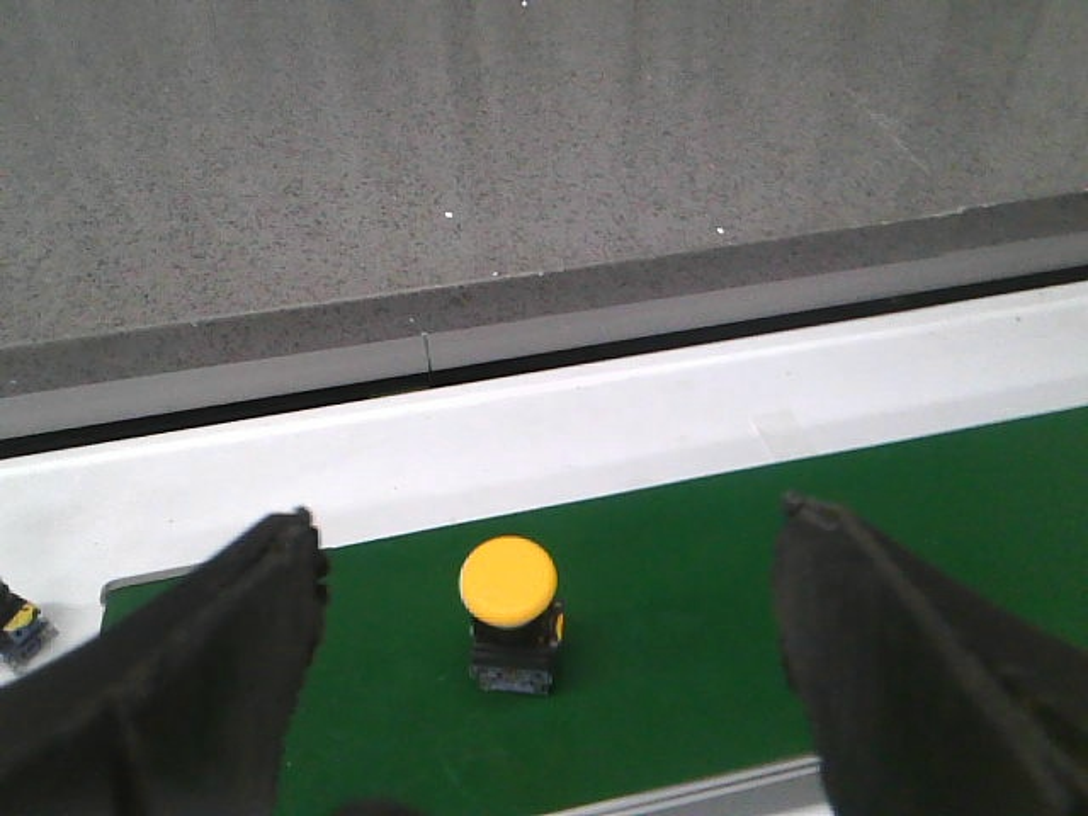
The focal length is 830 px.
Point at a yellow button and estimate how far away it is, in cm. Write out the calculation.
Location: (507, 577)
Edge pixels: (473, 616), (541, 547)
Size in the image = sqrt((541 - 473)^2 + (616 - 547)^2) = 97 px
Actual size ≈ 3.9 cm
Distance = focal length * actual size / size in the image = 830 * 3.9 / 97 = 33.4 cm
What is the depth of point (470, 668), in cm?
37.8
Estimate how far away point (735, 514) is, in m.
0.433
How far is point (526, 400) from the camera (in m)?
0.587
